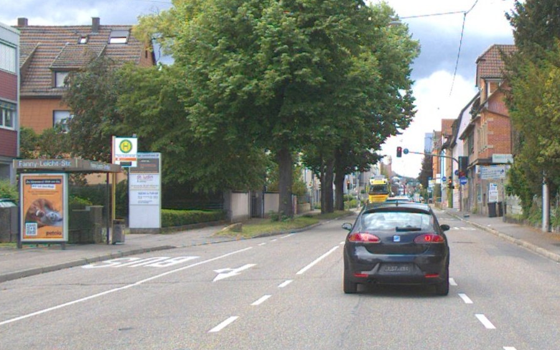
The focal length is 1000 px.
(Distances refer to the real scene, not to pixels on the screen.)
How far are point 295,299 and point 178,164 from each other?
3996cm

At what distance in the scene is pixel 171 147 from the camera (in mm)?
55120

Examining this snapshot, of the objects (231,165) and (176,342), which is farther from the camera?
(231,165)

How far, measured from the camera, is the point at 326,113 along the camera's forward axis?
164ft

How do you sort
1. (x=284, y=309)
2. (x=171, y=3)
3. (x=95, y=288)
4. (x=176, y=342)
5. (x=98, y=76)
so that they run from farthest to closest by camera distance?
(x=171, y=3) > (x=98, y=76) > (x=95, y=288) > (x=284, y=309) > (x=176, y=342)

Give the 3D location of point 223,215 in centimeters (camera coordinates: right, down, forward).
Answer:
(-314, 215, 5665)

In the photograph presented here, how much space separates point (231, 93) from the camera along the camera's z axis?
47.8 meters

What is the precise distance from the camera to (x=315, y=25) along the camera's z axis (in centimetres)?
5103

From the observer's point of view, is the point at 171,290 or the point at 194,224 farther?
the point at 194,224

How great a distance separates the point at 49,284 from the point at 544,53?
21.9m

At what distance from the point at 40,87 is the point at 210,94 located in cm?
2405

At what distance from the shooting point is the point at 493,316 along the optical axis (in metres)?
13.1

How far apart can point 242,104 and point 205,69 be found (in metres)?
2.40

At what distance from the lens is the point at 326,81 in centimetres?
5200

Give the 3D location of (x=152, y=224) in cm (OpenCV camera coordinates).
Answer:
(-519, 192, 4206)

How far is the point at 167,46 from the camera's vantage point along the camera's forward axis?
6164cm

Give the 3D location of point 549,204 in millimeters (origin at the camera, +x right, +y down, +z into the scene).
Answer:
(10666, 1117, 39084)

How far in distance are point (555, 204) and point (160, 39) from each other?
30.3 meters

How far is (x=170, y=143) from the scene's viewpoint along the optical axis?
180 ft

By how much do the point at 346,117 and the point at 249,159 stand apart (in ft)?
33.8

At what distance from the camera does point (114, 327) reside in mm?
12844

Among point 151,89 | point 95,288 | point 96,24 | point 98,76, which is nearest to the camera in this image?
point 95,288
